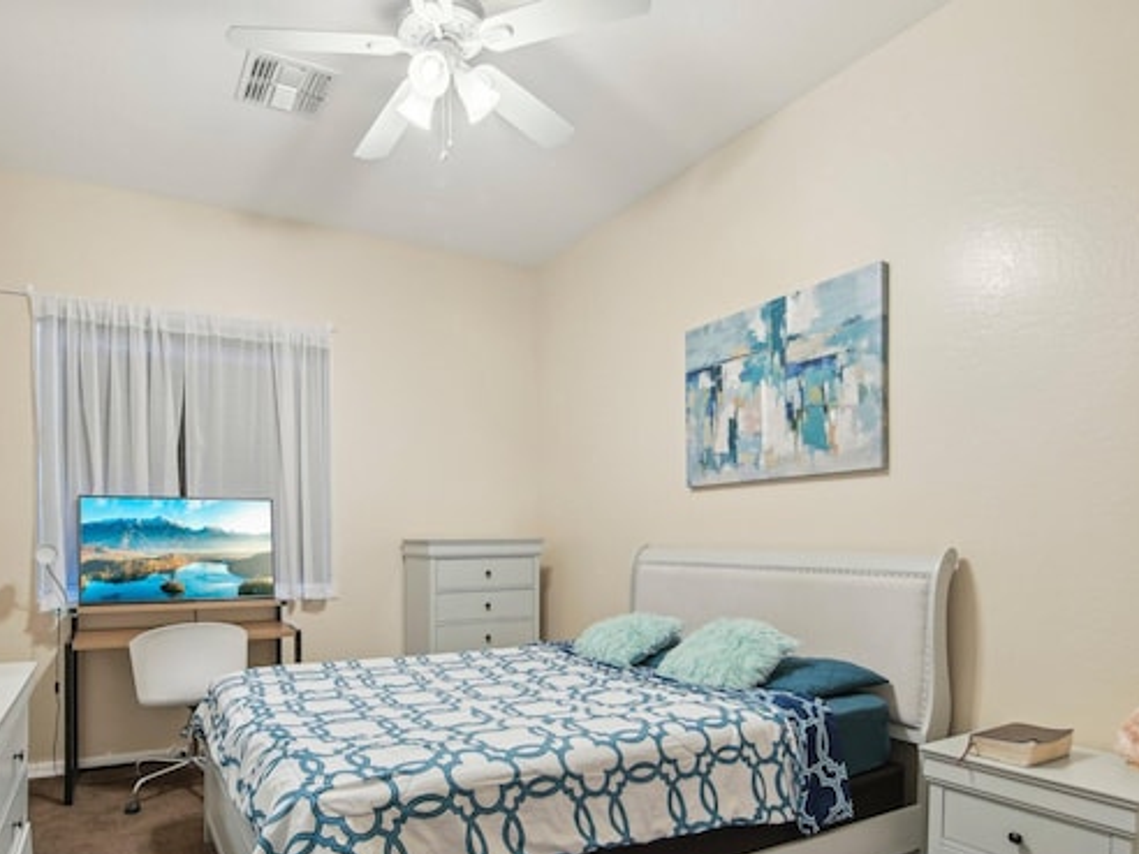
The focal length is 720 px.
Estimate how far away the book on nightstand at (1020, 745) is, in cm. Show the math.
Endpoints: (970, 737), (1071, 750)
Real size ≈ 28.2 cm
Size in pixels = √((1071 - 970)² + (750 - 737)²) = 102 px
Distance from the camera = focal length × real size / size in pixels = 720 × 28.2 / 102 = 199.1 cm
